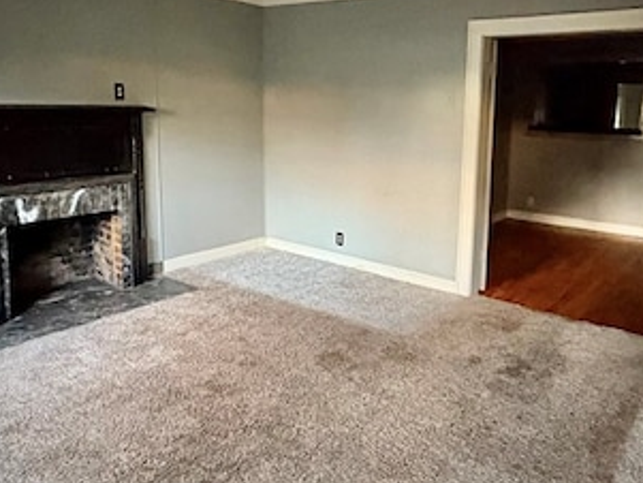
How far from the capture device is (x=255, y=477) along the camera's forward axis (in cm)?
222

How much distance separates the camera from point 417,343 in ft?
11.0

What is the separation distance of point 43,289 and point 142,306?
867mm

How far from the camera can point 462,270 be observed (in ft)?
13.7

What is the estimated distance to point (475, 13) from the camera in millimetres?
3719

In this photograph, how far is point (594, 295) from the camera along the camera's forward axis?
13.6 ft

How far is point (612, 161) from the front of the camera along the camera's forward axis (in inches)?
239

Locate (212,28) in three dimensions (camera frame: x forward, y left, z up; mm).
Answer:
(4629, 898, 1834)

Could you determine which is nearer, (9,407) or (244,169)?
(9,407)

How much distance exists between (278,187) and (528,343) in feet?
9.22

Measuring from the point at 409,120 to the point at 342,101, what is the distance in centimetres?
67

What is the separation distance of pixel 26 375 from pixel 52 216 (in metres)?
1.25

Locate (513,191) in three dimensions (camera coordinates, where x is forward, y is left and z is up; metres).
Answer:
(6.89, -2.50, 0.68)

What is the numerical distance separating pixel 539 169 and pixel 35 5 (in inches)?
217

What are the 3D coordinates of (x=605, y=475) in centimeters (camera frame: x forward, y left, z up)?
(217, -111, -89)

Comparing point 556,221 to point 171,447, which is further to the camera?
point 556,221

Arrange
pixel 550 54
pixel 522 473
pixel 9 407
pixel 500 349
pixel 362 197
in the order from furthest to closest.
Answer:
pixel 550 54 → pixel 362 197 → pixel 500 349 → pixel 9 407 → pixel 522 473

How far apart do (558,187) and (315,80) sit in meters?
3.53

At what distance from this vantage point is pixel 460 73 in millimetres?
3890

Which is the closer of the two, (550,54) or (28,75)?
(28,75)

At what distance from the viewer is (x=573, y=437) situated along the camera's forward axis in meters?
2.42

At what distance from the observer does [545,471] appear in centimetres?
221

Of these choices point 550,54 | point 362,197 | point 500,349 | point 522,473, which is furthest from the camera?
point 550,54
